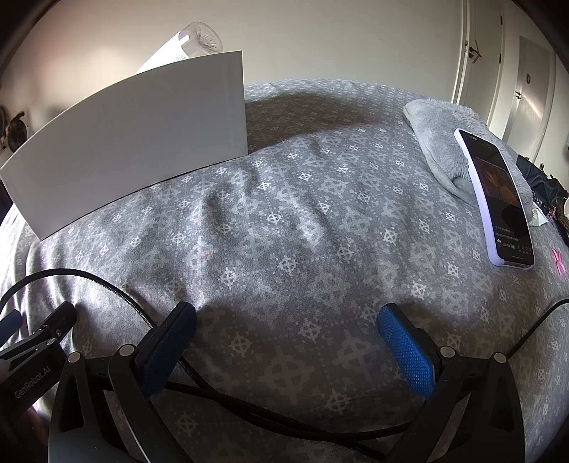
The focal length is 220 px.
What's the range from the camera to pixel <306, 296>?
12.4 centimetres

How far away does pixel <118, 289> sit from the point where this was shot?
12.0 centimetres

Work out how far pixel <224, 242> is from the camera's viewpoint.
14.6 centimetres

